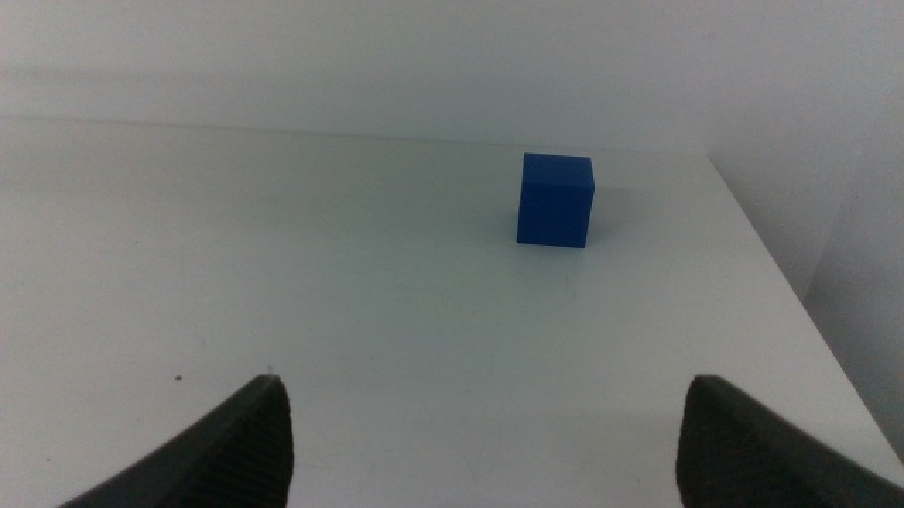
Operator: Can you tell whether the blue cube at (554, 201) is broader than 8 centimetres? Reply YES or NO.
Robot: NO
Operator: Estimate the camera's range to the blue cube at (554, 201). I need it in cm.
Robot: 44.8
